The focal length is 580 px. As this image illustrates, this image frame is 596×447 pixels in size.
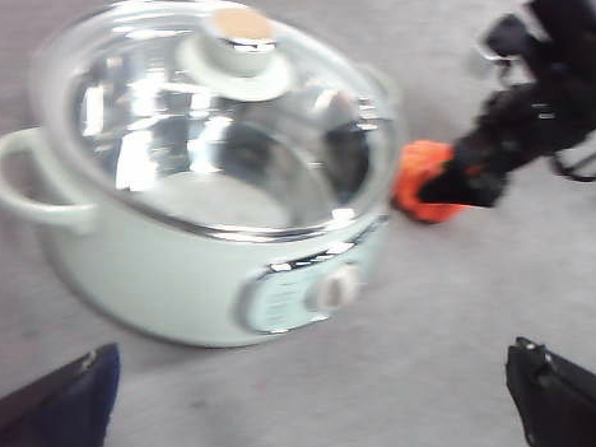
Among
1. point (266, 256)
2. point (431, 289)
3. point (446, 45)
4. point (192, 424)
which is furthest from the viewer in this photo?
point (446, 45)

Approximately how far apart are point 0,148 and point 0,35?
328mm

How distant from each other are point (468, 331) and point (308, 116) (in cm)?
22.6

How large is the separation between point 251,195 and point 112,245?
195 millimetres

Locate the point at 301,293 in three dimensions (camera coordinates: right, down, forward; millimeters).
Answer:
(2, 44, 360)

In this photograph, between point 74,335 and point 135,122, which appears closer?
point 74,335

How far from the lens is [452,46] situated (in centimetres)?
82.4

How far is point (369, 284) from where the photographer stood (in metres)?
0.497

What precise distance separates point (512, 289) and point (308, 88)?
264 mm

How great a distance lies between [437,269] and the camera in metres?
0.526

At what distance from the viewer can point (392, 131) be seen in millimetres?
427

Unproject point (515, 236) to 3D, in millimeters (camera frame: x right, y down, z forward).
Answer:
(221, 13, 582)

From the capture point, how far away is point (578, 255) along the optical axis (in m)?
0.585

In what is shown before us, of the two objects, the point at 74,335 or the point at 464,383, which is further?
the point at 464,383

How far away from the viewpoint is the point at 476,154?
0.478 meters

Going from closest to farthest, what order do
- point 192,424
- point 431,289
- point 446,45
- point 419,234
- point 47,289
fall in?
point 192,424, point 47,289, point 431,289, point 419,234, point 446,45

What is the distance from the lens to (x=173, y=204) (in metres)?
0.491

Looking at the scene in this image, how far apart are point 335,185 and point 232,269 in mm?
156

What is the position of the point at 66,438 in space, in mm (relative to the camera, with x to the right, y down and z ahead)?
(-42, 39, 106)

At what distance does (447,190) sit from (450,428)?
0.206 meters

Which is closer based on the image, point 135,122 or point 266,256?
point 266,256

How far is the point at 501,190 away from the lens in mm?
487

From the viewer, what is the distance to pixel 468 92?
74.9 centimetres
